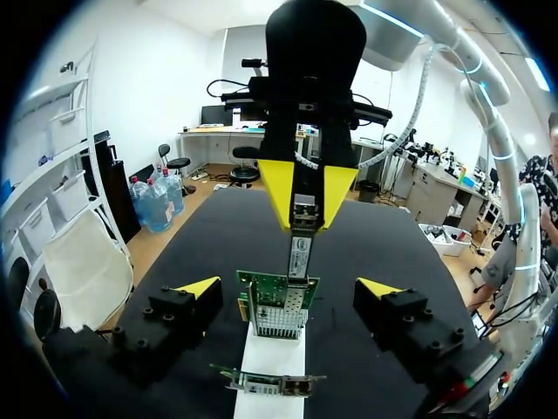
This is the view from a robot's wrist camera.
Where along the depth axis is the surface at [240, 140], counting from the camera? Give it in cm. Roughly 280.1 cm.
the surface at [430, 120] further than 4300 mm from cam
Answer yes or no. no
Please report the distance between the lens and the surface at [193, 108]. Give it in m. I'd estimate 2.306 m.
